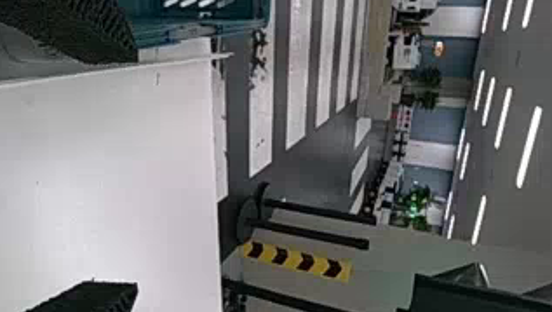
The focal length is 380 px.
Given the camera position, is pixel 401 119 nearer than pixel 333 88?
No

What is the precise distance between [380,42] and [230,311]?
226.26 inches

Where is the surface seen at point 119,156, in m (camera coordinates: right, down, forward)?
(-0.196, 0.000, 0.474)

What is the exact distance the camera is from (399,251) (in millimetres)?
2765

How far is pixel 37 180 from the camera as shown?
374 millimetres

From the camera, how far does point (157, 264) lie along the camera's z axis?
575 millimetres

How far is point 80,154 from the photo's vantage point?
0.421 m

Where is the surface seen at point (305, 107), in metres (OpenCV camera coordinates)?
(0.294, -0.480, 3.767)

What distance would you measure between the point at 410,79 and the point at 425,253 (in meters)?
12.483

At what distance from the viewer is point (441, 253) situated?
2741 millimetres

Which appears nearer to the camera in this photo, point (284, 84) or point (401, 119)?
point (284, 84)

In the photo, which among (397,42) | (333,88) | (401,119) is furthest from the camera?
(401,119)

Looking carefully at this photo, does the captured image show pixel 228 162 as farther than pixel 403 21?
No

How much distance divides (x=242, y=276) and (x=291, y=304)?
1126 mm

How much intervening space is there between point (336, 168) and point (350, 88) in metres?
1.244

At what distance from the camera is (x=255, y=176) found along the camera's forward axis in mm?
2835

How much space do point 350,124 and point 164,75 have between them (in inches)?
232.53

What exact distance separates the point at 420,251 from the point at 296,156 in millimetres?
1472

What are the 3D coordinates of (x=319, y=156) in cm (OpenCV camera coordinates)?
(52.7, 0.3, 457.1)

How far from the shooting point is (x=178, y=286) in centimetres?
63.7

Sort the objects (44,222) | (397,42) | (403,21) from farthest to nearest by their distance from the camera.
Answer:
(403,21) → (397,42) → (44,222)

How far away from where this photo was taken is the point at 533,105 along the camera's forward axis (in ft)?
19.186

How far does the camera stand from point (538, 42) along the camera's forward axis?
6.115 meters
